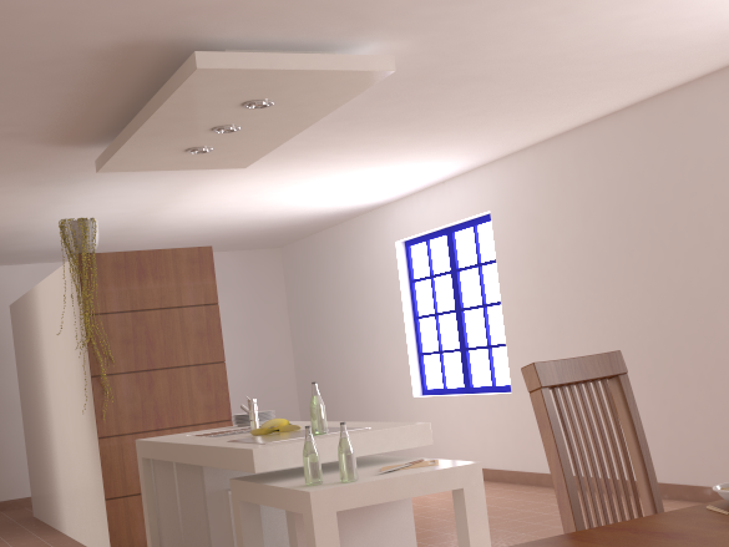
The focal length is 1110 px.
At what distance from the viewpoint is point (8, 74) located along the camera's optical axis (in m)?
4.89

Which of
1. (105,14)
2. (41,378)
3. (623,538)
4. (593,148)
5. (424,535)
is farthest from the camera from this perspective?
(41,378)

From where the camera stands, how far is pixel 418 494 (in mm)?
4234

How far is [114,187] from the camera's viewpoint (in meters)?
7.86

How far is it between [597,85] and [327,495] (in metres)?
3.25

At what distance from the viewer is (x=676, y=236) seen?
262 inches

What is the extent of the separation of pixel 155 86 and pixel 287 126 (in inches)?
30.9

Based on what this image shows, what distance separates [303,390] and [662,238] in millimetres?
6552

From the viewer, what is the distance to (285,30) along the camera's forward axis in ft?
15.3

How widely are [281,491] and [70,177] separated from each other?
368 cm

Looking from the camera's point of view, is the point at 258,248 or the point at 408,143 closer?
the point at 408,143

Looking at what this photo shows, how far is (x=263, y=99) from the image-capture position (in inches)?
205

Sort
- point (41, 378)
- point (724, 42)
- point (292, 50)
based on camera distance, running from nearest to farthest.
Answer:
point (292, 50) → point (724, 42) → point (41, 378)

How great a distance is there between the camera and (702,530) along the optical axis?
1903 millimetres

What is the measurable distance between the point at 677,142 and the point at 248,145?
2.54 metres

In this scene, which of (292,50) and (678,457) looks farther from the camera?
(678,457)

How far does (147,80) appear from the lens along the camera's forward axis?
17.1 feet

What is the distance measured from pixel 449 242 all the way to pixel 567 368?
7092 millimetres

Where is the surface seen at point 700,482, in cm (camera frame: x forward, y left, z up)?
(657, -205, -127)

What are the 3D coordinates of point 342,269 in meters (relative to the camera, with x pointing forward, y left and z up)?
(11.33, 0.22, 0.03)

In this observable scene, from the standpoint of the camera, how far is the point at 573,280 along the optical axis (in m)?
7.65

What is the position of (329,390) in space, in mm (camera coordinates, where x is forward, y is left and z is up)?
(11888, 373, -1264)

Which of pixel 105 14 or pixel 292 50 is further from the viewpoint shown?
pixel 292 50
